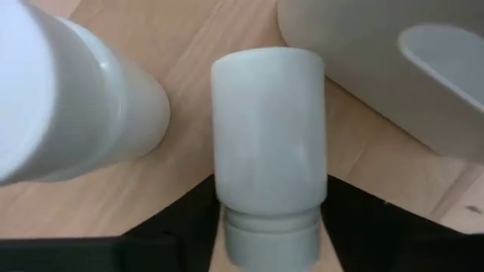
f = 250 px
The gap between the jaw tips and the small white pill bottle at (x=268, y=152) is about 3.7 centimetres.
